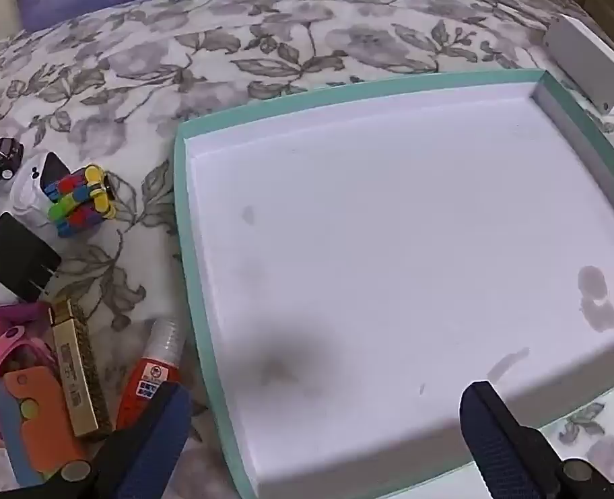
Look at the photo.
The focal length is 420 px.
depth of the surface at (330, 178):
254 mm
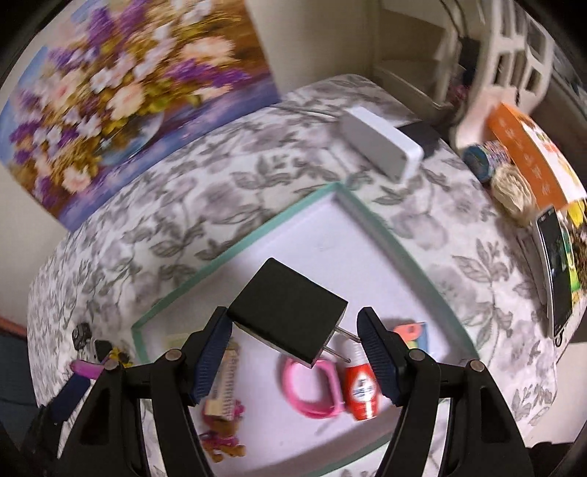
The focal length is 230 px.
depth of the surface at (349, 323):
195 mm
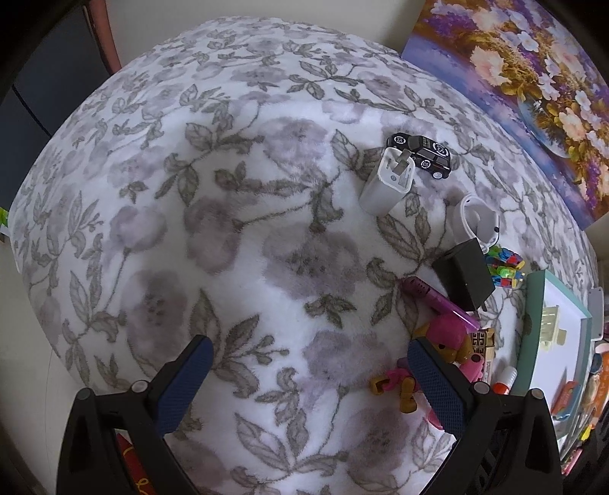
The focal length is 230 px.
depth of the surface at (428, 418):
143 mm
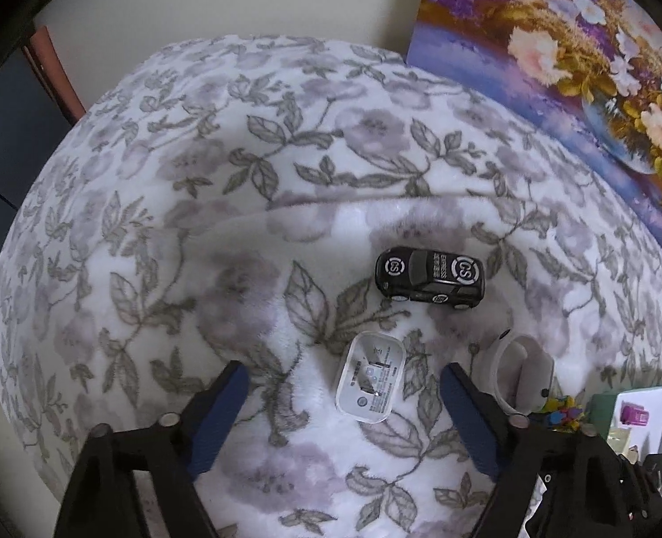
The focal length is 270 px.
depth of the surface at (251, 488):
125 mm
